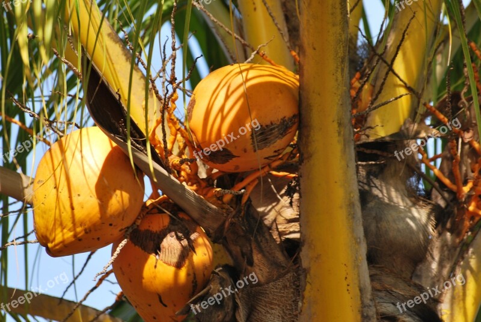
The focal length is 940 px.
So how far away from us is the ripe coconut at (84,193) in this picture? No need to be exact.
153cm or so.
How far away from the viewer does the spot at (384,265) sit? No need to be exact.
The camera is 179cm from the spot at (384,265).
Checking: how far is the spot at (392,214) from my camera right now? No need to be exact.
Somewhere near 182cm.
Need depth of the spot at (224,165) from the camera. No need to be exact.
158cm or so.
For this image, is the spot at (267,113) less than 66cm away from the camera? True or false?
False
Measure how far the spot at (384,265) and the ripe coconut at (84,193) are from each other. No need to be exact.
My estimate is 61cm.
